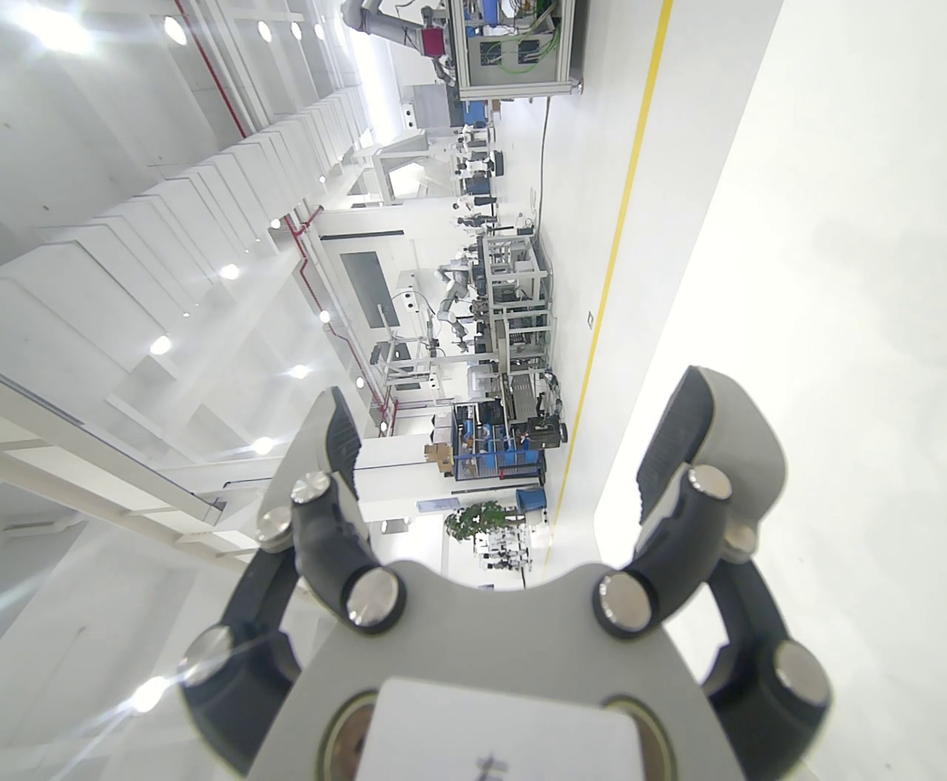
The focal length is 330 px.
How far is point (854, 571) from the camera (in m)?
0.239
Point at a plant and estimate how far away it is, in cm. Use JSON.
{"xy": [484, 516], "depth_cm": 573.8}
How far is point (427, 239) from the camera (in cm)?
657.1
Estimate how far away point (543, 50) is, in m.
2.330
